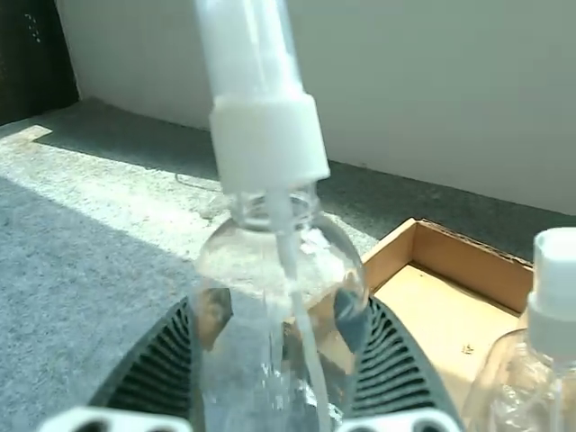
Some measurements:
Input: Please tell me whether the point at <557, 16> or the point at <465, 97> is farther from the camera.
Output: the point at <465, 97>
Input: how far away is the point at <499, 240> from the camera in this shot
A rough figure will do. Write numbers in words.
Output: thirty-seven centimetres
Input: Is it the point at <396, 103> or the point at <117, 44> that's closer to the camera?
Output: the point at <396, 103>
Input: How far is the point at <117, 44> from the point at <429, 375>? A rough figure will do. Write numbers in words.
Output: sixty-six centimetres
